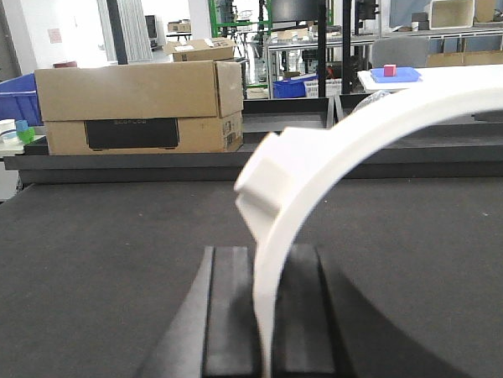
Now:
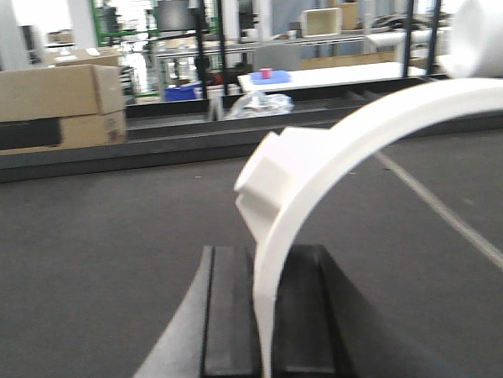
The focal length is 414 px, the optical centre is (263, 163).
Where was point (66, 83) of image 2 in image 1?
[188, 82]
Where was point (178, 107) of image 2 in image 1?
[294, 106]
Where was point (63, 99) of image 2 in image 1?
[183, 99]
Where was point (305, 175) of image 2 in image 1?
moved
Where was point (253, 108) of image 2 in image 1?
hidden
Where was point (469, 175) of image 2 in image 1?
out of view
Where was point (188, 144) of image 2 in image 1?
hidden
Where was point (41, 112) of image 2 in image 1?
[161, 111]
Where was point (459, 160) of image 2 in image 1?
out of view
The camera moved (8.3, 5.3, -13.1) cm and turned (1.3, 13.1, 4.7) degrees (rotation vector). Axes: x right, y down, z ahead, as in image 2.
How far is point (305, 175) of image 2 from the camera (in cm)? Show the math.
Same point in image 1: it moved, so can't triangulate
Depth by eye ≈ 9.2 cm
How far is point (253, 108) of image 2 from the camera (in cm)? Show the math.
Same point in image 1: hidden, so can't triangulate
Depth by eye ≈ 174.9 cm
